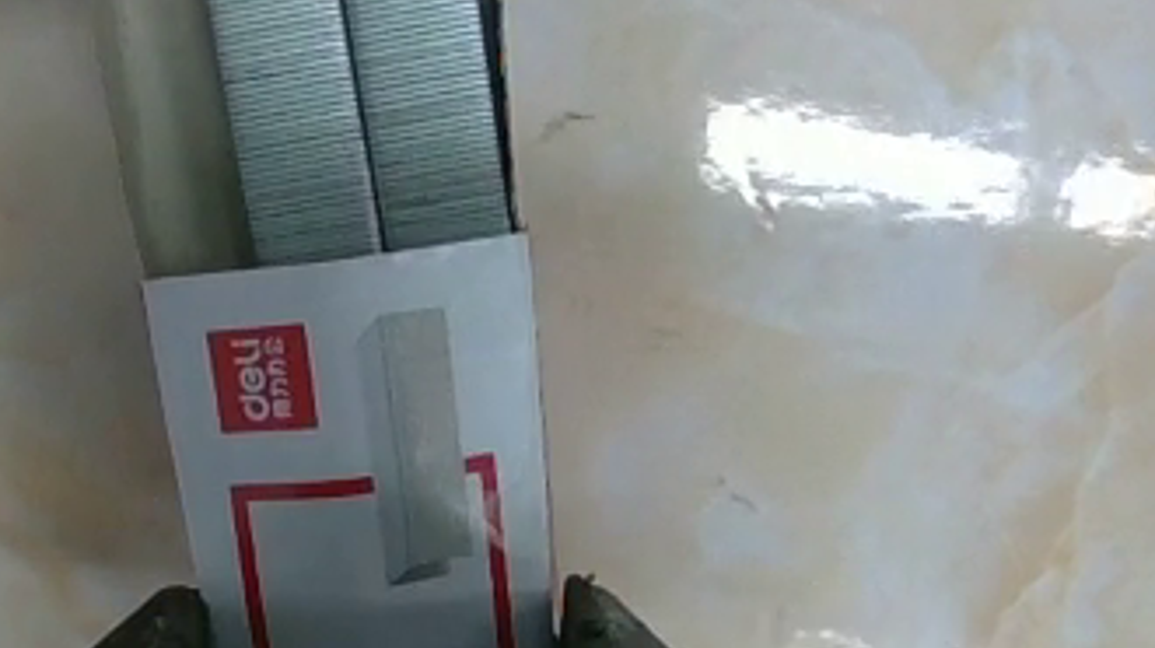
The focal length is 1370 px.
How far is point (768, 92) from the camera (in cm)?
13.9
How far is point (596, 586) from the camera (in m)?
0.149
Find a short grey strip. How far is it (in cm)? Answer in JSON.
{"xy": [274, 5], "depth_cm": 12.1}
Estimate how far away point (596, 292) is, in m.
0.147
